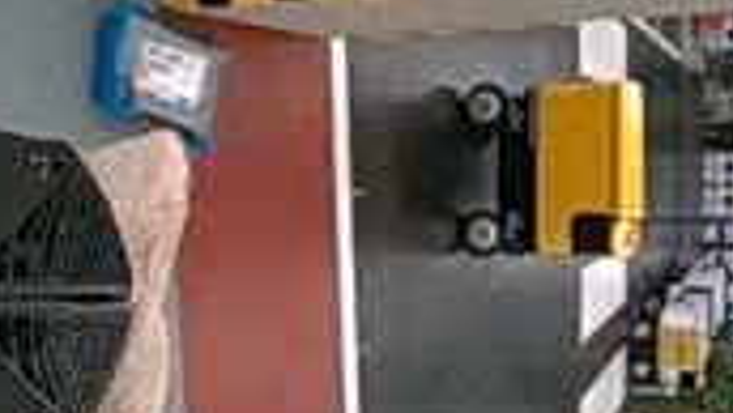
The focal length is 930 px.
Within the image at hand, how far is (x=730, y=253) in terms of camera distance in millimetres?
12802

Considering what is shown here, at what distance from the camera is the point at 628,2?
2196 millimetres

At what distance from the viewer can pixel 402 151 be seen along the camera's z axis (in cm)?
343.6

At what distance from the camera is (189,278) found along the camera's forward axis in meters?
2.207

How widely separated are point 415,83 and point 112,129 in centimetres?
176.9

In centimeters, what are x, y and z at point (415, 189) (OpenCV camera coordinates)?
(19.3, -6.0, 354.9)

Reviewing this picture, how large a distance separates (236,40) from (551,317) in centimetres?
361.8

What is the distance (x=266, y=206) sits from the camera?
2.534m

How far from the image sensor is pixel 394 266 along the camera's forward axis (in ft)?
11.037

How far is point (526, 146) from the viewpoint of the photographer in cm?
405.7

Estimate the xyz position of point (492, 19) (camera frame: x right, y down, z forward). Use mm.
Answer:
(325, -473, 2389)

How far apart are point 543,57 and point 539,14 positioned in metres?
3.035

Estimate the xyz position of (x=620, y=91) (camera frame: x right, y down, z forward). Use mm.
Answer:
(1024, -460, 3705)

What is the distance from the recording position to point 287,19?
2.376m

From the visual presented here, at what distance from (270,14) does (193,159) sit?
1.310 feet

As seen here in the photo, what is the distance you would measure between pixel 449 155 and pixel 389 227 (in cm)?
72.8

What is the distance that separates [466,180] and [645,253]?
17.786ft

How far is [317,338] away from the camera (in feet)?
9.160
